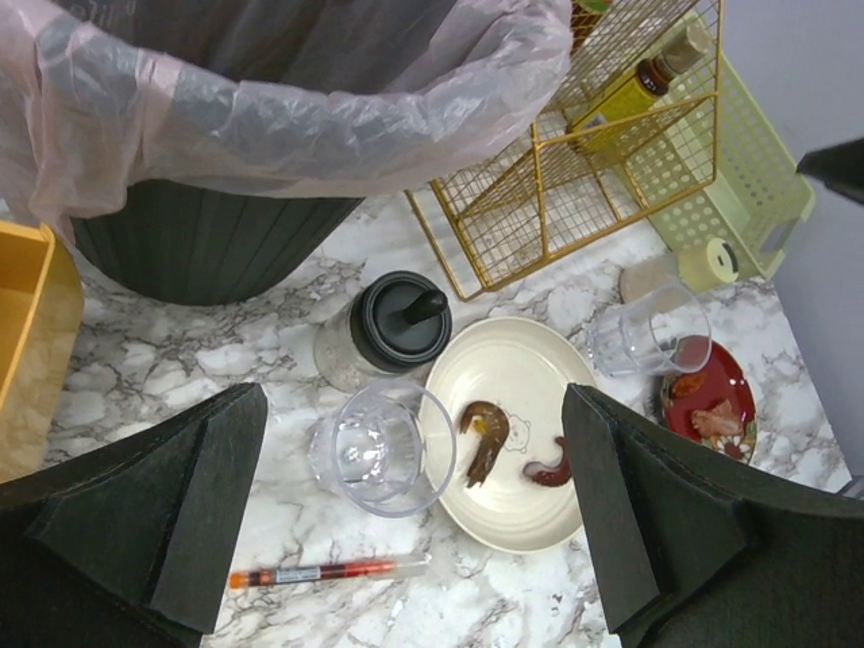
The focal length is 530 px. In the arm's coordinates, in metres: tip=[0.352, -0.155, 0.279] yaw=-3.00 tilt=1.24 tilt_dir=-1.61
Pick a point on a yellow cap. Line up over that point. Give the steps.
Yellow cap: at (706, 266)
Spot straight below the gripper: (252, 463)
Gap right in the picture ≈ 0.378 m
Gap up in the picture ≈ 0.186 m
Picture right, in the arm's axes = (cos(yaw), sin(yaw)) = (cos(-3.00), sin(-3.00)) = (-0.990, -0.141)
Picture up, in the arm's axes = (-sin(yaw), cos(yaw)) = (0.141, -0.990)
Move = gap right · picture right + gap up · picture up = 0.378 · (-0.990, -0.141) + 0.186 · (0.141, -0.990) = (-0.348, -0.237) m
New position = tip + move = (0.352, -0.155) + (-0.348, -0.237) = (0.004, -0.392) m
Distance to move = √((-0.348)² + (-0.237)²) = 0.421 m
Lined up before moving (within 0.02 m)? 0.421 ≥ 0.02, so no
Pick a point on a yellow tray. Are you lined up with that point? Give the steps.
Yellow tray: at (41, 284)
Spot straight below the gripper: (252, 463)
Gap right in the picture ≈ -0.107 m
Gap up in the picture ≈ 0.047 m
Picture right, in the arm's axes = (cos(yaw), sin(yaw)) = (cos(-3.00), sin(-3.00)) = (-0.990, -0.141)
Picture up, in the arm's axes = (-sin(yaw), cos(yaw)) = (0.141, -0.990)
Move = gap right · picture right + gap up · picture up = -0.107 · (-0.990, -0.141) + 0.047 · (0.141, -0.990) = (0.113, -0.031) m
New position = tip + move = (0.352, -0.155) + (0.113, -0.031) = (0.465, -0.186) m
Distance to move = √(0.113² + (-0.031)²) = 0.117 m
Lined up (within 0.02 m)? 0.117 ≥ 0.02, so no
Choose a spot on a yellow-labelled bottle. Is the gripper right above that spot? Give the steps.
Yellow-labelled bottle: at (631, 97)
Spot straight below the gripper: (252, 463)
Gap right in the picture ≈ 0.275 m
Gap up in the picture ≈ 0.321 m
Picture right, in the arm's axes = (cos(yaw), sin(yaw)) = (cos(-3.00), sin(-3.00)) = (-0.990, -0.141)
Picture up, in the arm's axes = (-sin(yaw), cos(yaw)) = (0.141, -0.990)
Move = gap right · picture right + gap up · picture up = 0.275 · (-0.990, -0.141) + 0.321 · (0.141, -0.990) = (-0.227, -0.357) m
New position = tip + move = (0.352, -0.155) + (-0.227, -0.357) = (0.125, -0.512) m
Distance to move = √((-0.227)² + (-0.357)²) = 0.423 m
Lined up (within 0.02 m)? 0.423 ≥ 0.02, so no
